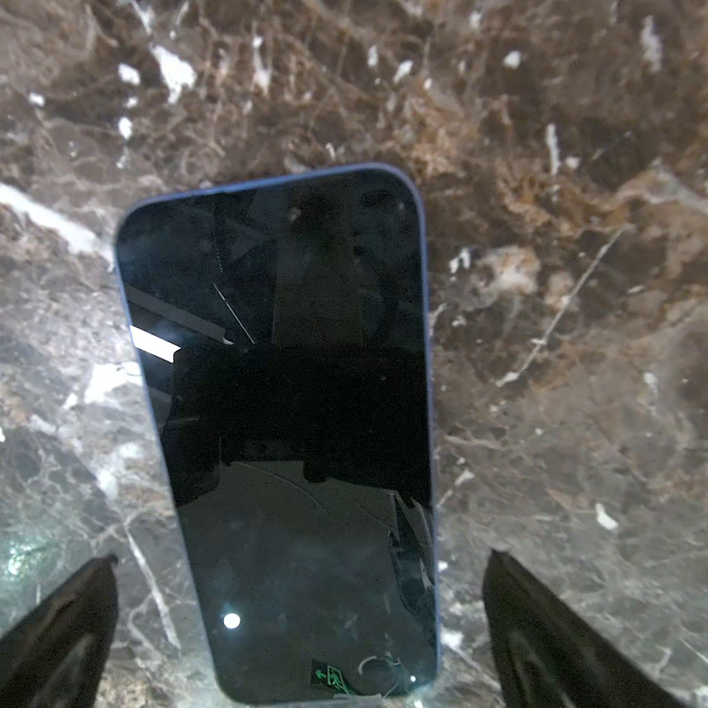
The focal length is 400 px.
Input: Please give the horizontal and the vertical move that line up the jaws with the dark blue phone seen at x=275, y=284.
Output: About 0.5 centimeters to the left and 5.8 centimeters up.
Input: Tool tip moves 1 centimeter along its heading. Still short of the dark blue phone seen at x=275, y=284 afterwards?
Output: yep
